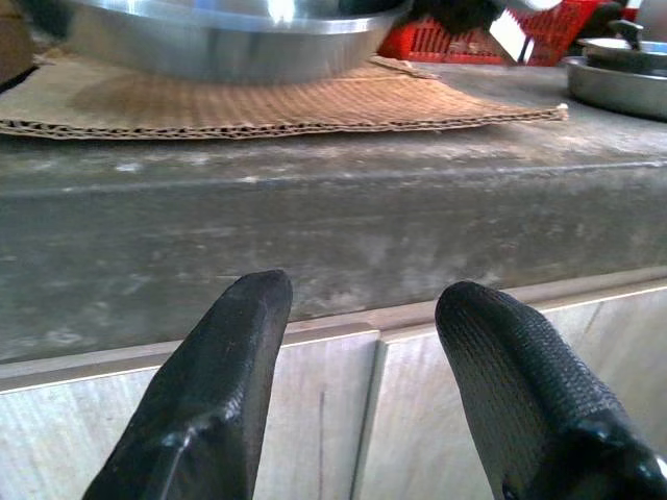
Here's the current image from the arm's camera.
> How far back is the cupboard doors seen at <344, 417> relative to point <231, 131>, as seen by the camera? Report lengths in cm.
From the viewpoint, the cupboard doors seen at <344, 417> are farther than point <231, 131> by approximately 8.8 cm.
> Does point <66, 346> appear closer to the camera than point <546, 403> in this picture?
no
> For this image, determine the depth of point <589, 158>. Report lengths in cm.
In this image, the depth of point <589, 158> is roughly 21.8 cm.
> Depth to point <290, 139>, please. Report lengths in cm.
The photo places point <290, 139> at a depth of 18.9 cm.
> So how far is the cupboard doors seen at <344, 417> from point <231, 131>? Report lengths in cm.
The vector from the cupboard doors seen at <344, 417> to point <231, 131> has a length of 18.1 cm.
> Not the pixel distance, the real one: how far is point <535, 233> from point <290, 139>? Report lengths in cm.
The Euclidean distance from point <535, 233> to point <290, 139> measures 13.5 cm.
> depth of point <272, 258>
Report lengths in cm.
In camera coordinates, point <272, 258> has a depth of 17.9 cm.
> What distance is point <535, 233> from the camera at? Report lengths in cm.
Point <535, 233> lies at roughly 22.2 cm from the camera.
